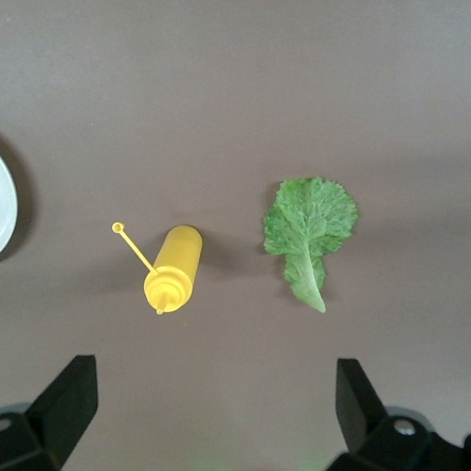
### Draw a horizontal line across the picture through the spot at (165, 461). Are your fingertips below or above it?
above

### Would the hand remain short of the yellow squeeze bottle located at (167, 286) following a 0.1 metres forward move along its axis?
yes

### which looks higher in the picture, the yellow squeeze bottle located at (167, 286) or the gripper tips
the yellow squeeze bottle located at (167, 286)

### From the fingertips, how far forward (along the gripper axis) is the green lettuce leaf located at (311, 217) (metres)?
0.350 metres

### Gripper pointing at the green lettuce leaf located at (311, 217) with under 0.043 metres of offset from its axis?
no

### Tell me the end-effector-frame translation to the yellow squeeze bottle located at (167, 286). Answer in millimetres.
left: 63 millimetres, then down: 31 millimetres, then forward: 225 millimetres

